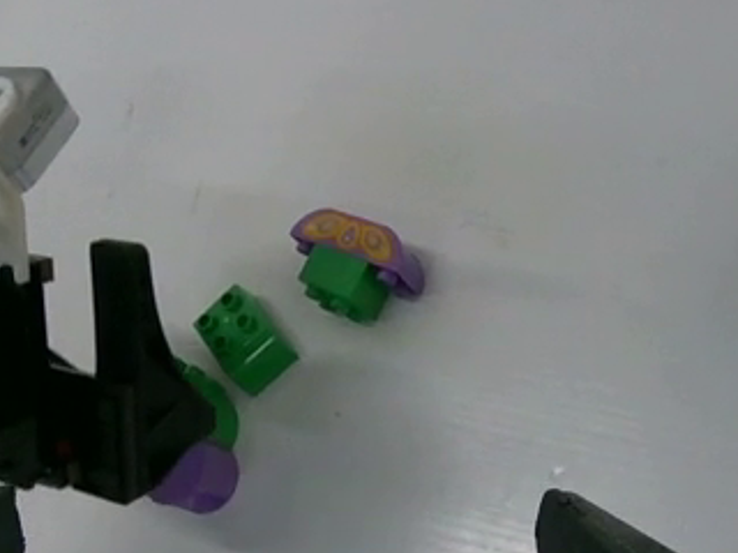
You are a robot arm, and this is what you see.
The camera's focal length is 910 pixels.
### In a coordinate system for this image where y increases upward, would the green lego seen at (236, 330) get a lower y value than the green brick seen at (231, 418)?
no

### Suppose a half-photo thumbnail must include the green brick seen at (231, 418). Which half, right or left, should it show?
left

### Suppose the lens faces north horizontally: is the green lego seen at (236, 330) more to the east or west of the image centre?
west

